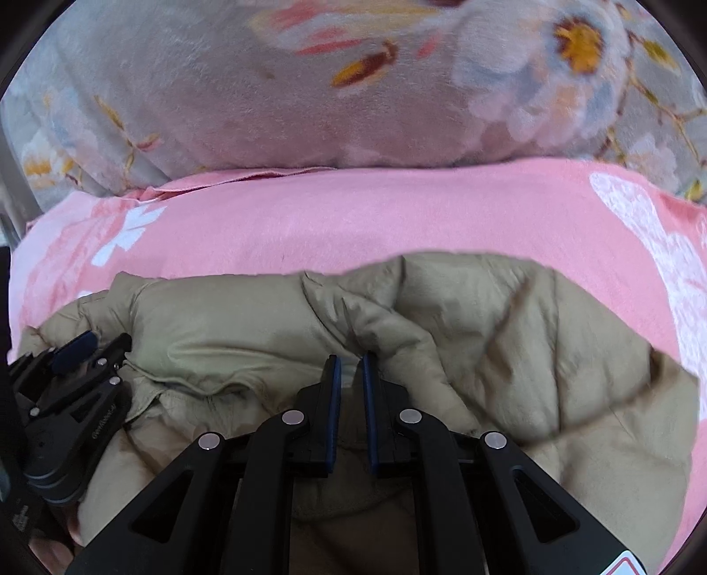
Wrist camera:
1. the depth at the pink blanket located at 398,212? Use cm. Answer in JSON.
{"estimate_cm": 18.6}
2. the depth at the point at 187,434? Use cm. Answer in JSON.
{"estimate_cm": 10.9}
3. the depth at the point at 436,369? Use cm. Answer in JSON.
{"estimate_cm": 10.2}
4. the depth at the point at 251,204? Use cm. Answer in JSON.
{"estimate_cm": 22.2}
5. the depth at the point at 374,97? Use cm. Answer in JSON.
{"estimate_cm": 17.4}
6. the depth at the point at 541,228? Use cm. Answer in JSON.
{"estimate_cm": 15.4}
